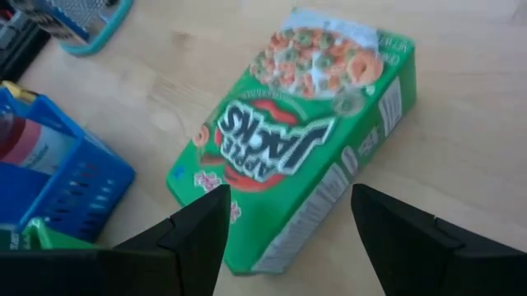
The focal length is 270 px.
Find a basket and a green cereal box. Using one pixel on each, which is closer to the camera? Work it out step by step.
Basket: at (72, 197), depth ≈ 17.8 cm
Green cereal box: at (317, 102), depth ≈ 11.8 cm
Compare the depths: 11.8 < 17.8
Closer to the camera: green cereal box
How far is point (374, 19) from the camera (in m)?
0.171
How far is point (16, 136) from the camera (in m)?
0.178
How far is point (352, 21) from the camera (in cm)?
17.9
